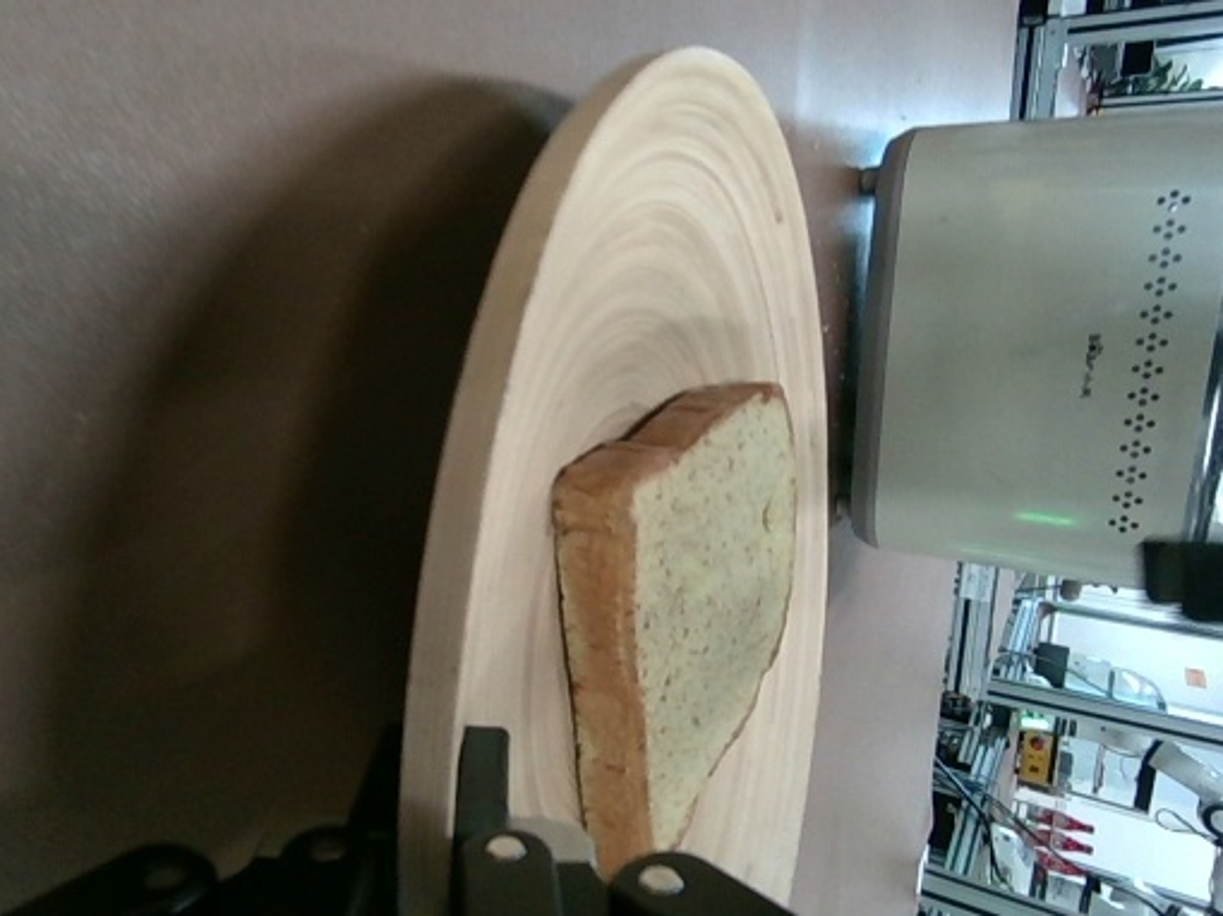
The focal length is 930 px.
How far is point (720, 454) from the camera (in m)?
0.25
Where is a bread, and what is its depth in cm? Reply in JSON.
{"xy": [675, 516], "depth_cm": 23.1}
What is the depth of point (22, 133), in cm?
12.5
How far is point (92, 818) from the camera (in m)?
0.15
